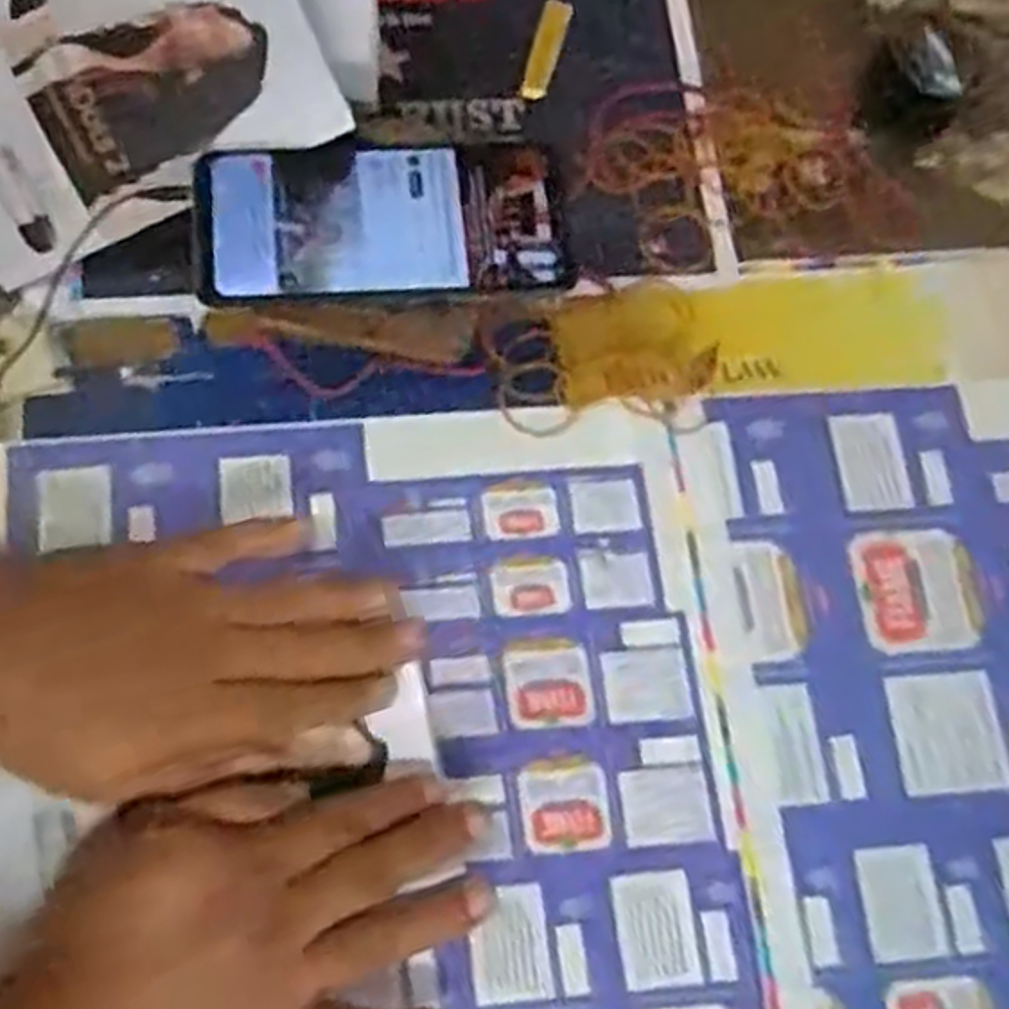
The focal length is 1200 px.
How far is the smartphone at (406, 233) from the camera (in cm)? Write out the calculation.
Edges: (196, 228), (563, 216)
Physical size parallel to the image plane: about 15.9 cm
Size in pixels = sqrt((563 - 196)^2 + (228 - 216)^2) = 367 px
Distance = focal length * physical size / size in pixels = 1200 * 15.9 / 367 = 52.0 cm
